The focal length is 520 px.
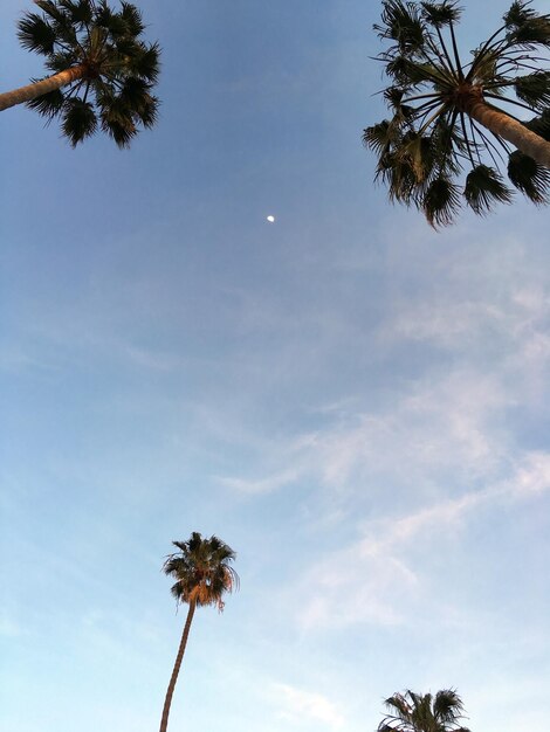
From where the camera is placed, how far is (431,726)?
66.0 feet

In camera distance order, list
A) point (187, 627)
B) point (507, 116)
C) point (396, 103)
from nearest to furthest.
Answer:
1. point (507, 116)
2. point (396, 103)
3. point (187, 627)

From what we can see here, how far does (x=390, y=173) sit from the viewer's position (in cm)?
1308

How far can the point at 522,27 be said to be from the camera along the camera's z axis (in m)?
11.3

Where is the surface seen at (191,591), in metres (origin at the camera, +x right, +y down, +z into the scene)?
(-4.48, 12.05, 27.61)

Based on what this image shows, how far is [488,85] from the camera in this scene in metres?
11.8

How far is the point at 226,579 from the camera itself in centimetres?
2828

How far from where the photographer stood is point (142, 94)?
16922mm

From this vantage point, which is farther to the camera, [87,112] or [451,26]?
[87,112]

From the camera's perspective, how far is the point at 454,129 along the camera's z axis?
12.7 metres

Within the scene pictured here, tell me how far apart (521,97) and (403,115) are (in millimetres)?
2653

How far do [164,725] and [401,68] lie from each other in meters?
26.1

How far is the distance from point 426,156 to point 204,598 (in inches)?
938

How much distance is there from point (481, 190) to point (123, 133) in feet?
38.1

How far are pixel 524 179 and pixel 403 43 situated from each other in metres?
4.40

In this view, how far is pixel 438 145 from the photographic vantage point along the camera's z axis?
1299cm

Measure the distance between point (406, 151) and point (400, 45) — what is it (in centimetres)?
255

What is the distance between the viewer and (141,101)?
17.0m

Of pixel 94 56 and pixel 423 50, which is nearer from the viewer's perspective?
pixel 423 50

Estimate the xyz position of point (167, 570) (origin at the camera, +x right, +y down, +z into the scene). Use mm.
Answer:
(-5923, 11295, 28547)

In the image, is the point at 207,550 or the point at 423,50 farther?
the point at 207,550

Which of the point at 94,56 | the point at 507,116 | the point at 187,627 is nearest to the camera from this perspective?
the point at 507,116

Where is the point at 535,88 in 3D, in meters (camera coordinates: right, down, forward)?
(5.82, -6.21, 11.54)
